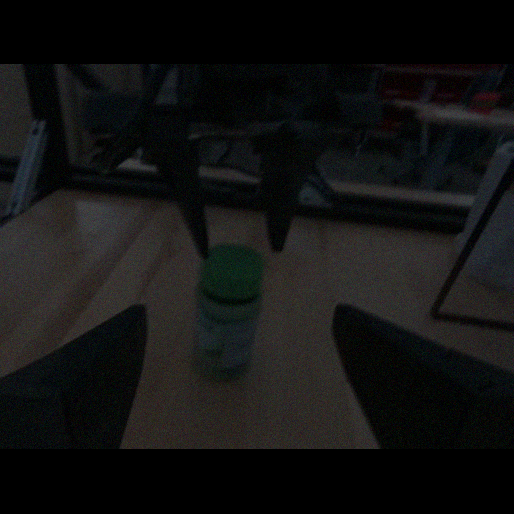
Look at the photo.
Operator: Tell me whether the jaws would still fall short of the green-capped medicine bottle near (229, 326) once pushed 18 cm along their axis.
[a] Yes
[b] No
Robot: b
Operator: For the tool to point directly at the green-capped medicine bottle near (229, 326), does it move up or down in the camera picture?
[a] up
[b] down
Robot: b
